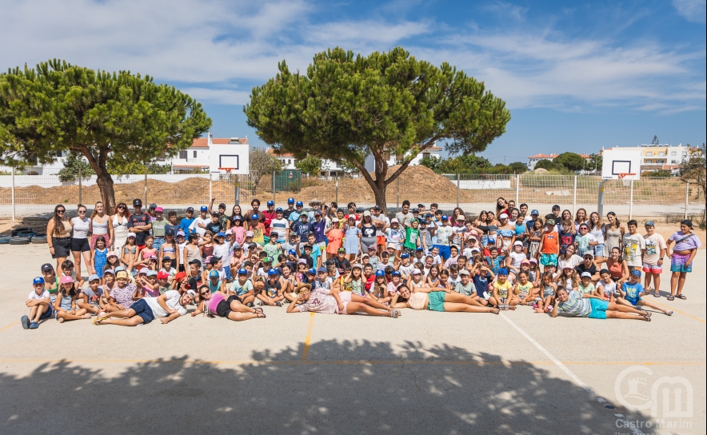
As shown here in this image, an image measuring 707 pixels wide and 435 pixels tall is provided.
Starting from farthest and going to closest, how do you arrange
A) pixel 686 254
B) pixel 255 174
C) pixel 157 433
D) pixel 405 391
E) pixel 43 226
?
pixel 255 174 → pixel 43 226 → pixel 686 254 → pixel 405 391 → pixel 157 433

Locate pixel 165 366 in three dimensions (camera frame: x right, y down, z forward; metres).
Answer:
(-2.21, 1.76, 5.66)

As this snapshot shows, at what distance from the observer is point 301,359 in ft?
19.5

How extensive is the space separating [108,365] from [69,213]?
2064 centimetres

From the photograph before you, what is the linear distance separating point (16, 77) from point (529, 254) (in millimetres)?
15764

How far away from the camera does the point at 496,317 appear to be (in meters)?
7.85

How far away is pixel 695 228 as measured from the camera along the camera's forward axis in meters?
18.3

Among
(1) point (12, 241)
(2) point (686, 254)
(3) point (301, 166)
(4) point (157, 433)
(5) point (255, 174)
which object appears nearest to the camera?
(4) point (157, 433)

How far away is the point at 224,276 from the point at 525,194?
16870 mm

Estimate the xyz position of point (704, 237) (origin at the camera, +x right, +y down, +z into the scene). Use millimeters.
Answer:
(12432, 695, 16984)

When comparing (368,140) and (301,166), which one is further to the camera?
(301,166)

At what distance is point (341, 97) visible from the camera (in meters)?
15.9

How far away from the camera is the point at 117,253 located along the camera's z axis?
959 cm

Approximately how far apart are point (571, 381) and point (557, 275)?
358 cm

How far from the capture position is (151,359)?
588 centimetres

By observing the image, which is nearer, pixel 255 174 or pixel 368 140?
pixel 368 140

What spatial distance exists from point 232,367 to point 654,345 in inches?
219

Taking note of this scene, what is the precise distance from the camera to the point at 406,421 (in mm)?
4449

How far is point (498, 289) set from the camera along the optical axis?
332 inches

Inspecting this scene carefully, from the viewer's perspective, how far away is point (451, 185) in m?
38.3

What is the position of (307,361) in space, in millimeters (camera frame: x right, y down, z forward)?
(-567, 1771, 5910)

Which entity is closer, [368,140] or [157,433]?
[157,433]

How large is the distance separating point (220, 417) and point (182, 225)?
7.07 metres
